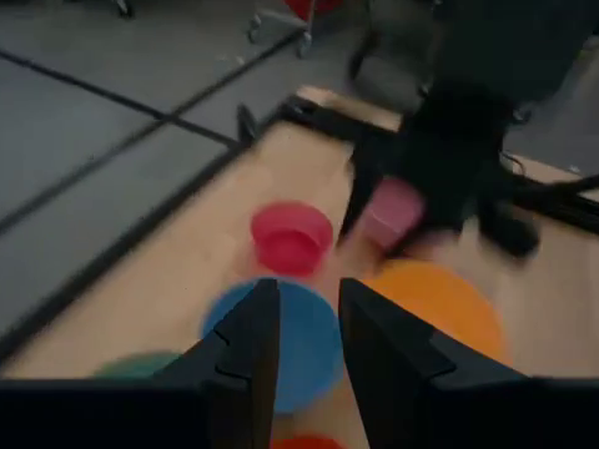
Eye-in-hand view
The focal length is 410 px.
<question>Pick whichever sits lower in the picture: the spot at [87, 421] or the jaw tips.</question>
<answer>The spot at [87, 421]</answer>
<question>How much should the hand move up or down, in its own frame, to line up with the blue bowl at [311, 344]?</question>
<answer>9.1 inches down</answer>
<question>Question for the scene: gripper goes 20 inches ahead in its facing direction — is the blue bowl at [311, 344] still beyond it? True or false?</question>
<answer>False</answer>
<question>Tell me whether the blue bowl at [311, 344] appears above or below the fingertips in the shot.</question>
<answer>Below</answer>
